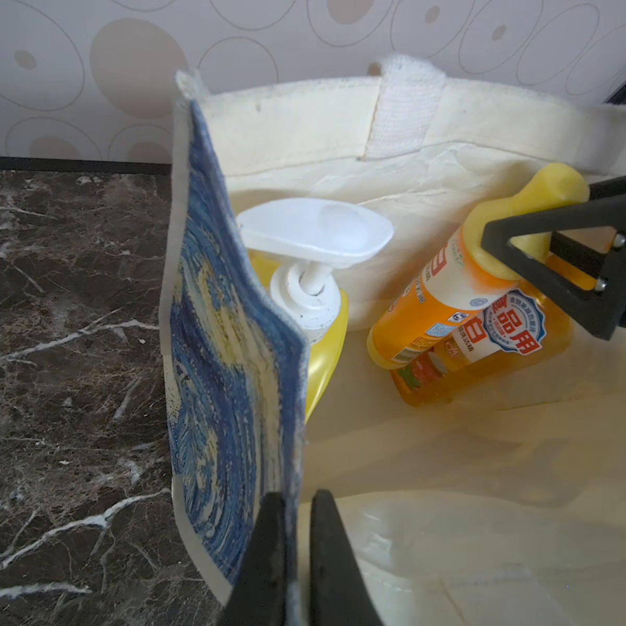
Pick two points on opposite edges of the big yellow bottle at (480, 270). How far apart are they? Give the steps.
Real size ≈ 4.9 cm
Edges: (447, 242), (506, 293)
Size in the image = √((506 − 447)² + (293 − 242)²) = 78 px
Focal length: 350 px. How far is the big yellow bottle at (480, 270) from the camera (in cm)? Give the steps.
Depth = focal length × real size ÷ size in the image = 350 × 4.9 ÷ 78 = 22.0 cm
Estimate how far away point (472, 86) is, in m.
0.164
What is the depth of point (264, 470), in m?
0.093
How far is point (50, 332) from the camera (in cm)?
34.9
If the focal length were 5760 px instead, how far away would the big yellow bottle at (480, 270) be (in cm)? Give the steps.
Depth = focal length × real size ÷ size in the image = 5760 × 4.9 ÷ 78 = 361.8 cm
